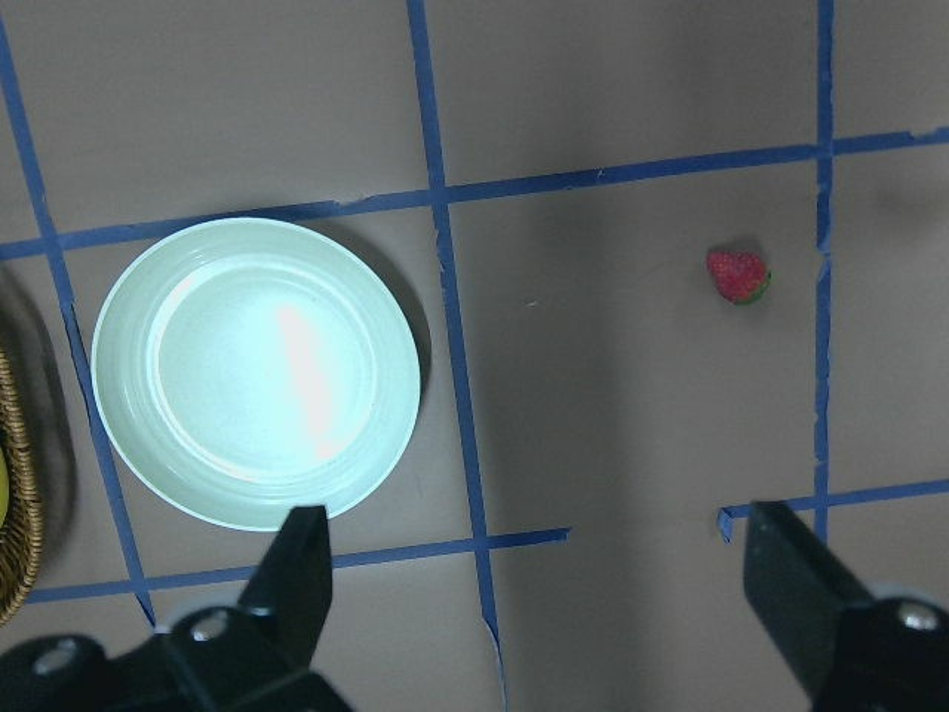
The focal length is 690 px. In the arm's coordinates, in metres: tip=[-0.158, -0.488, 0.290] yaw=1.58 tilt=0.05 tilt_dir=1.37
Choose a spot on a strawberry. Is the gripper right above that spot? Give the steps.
Strawberry: at (739, 273)
Spot straight below the gripper: (490, 316)
Offset right in the image: about 0.149 m
Offset up in the image: about 0.026 m
Image right, in the arm's axes = (cos(yaw), sin(yaw)) = (cos(1.58), sin(1.58)) = (-0.009, 1.000)
Image up, in the arm's axes = (-sin(yaw), cos(yaw)) = (-1.000, -0.009)
Move = offset right * image right + offset up * image up = 0.149 * (-0.009, 1.000) + 0.026 * (-1.000, -0.009) = (-0.027, 0.149) m
Goal = tip + move = (-0.158, -0.488) + (-0.027, 0.149) = (-0.185, -0.339) m
Distance to move = sqrt((-0.027)^2 + 0.149^2) = 0.151 m
Lined up (within 0.02 m)? 0.151 >= 0.02, so no
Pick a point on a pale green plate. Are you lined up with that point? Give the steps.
Pale green plate: at (255, 356)
Spot straight below the gripper: (490, 316)
Offset right in the image: about -0.148 m
Offset up in the image: about -0.021 m
Image right, in the arm's axes = (cos(yaw), sin(yaw)) = (cos(1.58), sin(1.58)) = (-0.009, 1.000)
Image up, in the arm's axes = (-sin(yaw), cos(yaw)) = (-1.000, -0.009)
Move = offset right * image right + offset up * image up = -0.148 * (-0.009, 1.000) + (-0.021) * (-1.000, -0.009) = (0.022, -0.148) m
Goal = tip + move = (-0.158, -0.488) + (0.022, -0.148) = (-0.136, -0.636) m
Distance to move = sqrt(0.022^2 + (-0.148)^2) = 0.150 m
Lined up (within 0.02 m)? 0.150 >= 0.02, so no
